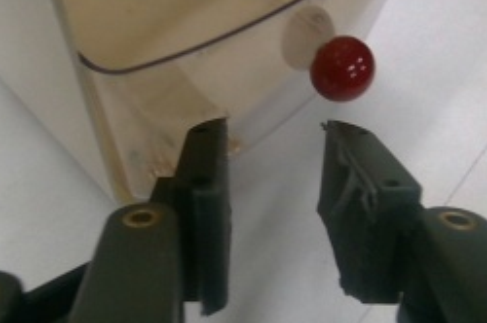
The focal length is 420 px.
Measure the width of the red ball knob located at (343, 65) from the image. Measure in meters.
About 0.016 meters
